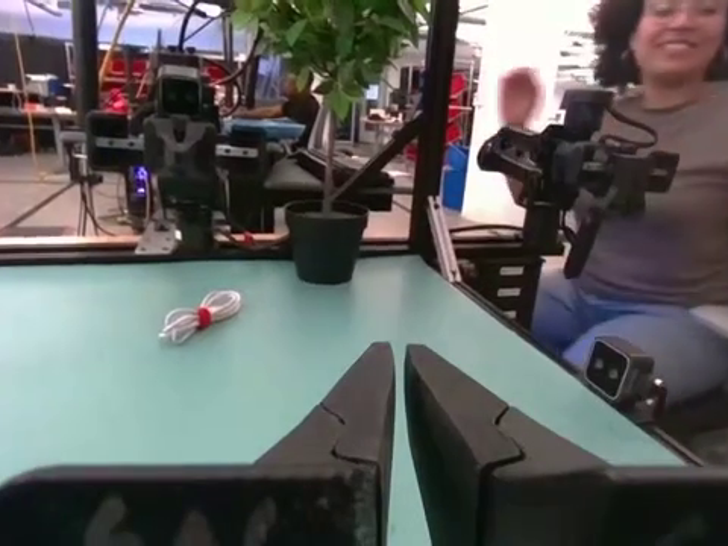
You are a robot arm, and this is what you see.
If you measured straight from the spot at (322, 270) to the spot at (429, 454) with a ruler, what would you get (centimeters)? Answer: 54.4 cm
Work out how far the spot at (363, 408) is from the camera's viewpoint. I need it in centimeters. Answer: 7.2 cm
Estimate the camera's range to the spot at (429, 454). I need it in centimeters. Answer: 8.2 cm
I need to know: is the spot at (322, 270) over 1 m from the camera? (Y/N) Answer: N
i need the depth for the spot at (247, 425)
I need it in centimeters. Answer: 34.4 cm
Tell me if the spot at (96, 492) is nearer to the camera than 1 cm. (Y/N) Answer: N
